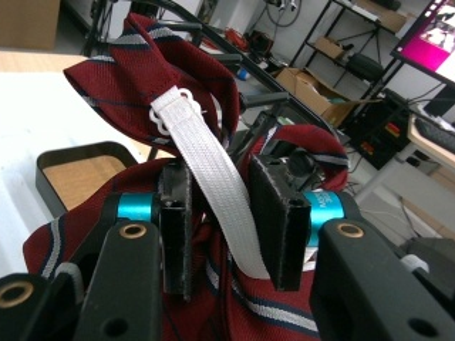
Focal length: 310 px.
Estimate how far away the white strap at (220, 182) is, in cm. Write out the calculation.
Real size ≈ 1.2 cm
Edges: (203, 192), (238, 172)
Size in the image = √((238 − 203)² + (192 − 172)²) = 40 px
Distance = focal length × real size / size in the image = 310 × 1.2 / 40 = 9.3 cm
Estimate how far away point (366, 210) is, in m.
1.917
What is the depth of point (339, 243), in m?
0.063
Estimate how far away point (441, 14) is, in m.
1.177
